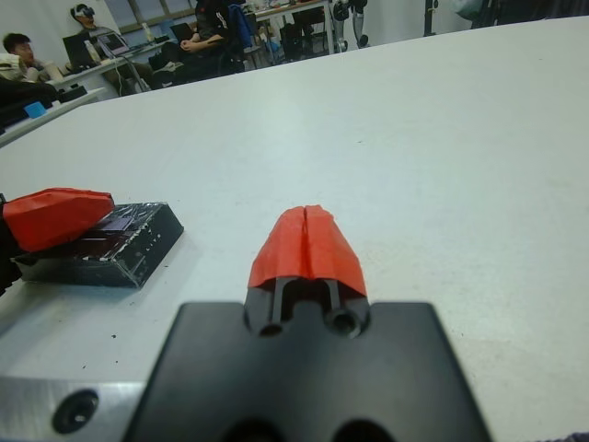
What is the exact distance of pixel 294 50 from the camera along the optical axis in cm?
284.5

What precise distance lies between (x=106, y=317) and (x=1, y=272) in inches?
2.90

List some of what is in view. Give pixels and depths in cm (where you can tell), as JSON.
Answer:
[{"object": "low black block", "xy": [130, 241], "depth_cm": 16.0}, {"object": "person", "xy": [18, 47]}]

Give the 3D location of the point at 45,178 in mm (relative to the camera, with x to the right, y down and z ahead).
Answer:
(-340, -80, 356)

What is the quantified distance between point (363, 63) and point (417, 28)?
107.84 inches

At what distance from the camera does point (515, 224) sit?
0.142 metres

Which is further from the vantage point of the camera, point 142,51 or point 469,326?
point 142,51

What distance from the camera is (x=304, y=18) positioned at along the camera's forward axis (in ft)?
8.762

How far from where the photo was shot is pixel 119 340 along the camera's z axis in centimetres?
13.9

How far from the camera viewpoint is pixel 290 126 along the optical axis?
31.2 centimetres

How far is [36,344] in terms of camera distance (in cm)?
14.8

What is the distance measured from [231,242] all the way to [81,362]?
97 mm

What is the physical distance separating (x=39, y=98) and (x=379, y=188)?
47.59 inches

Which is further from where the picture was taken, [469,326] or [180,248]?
[180,248]

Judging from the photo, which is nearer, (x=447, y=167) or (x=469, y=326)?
(x=469, y=326)

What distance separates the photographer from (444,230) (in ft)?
0.489

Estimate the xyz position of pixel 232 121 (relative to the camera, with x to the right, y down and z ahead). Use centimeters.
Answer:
(-9.6, -15.9, 37.1)

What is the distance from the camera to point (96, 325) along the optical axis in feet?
0.490
